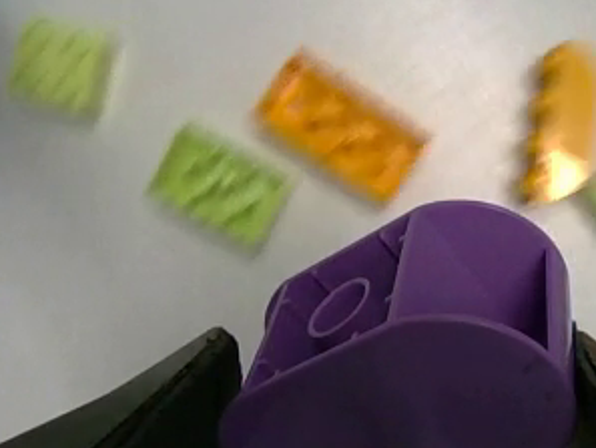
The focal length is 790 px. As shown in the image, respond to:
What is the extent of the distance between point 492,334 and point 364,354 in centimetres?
1.9

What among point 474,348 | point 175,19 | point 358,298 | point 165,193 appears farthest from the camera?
point 175,19

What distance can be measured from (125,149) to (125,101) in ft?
0.065

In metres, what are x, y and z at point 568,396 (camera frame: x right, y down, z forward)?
(0.040, 0.026, 0.111)

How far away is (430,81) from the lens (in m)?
0.326

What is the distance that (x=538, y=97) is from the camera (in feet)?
1.037

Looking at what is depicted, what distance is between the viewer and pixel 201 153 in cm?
32.0

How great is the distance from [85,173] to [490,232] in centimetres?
24.7

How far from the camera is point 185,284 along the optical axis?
0.340 meters

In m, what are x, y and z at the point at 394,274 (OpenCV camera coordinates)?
(0.016, 0.008, 0.130)

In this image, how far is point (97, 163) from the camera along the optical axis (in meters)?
0.345

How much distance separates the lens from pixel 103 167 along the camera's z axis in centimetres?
34.5

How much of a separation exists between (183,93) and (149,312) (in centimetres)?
9.2

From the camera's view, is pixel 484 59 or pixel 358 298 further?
pixel 484 59

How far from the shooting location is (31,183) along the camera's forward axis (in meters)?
0.349

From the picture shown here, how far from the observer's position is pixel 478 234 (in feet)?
0.430

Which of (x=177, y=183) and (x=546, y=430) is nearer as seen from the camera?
(x=546, y=430)

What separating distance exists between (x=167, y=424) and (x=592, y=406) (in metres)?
0.061

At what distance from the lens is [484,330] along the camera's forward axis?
107mm

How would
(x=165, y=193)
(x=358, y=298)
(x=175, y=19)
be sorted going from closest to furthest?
(x=358, y=298) → (x=165, y=193) → (x=175, y=19)

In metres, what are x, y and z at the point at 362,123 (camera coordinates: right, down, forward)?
(0.026, -0.039, 0.312)

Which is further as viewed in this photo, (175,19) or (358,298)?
(175,19)

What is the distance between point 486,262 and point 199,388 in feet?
0.167
